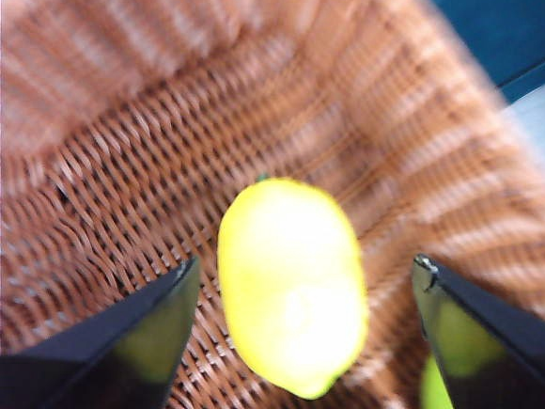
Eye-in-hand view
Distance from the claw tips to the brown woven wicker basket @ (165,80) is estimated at 13 centimeters.
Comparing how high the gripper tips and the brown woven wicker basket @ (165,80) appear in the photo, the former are lower.
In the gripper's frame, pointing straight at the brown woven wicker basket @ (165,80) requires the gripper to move up.
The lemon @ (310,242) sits 2 centimeters from the gripper's fingertips.
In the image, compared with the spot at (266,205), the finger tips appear lower.
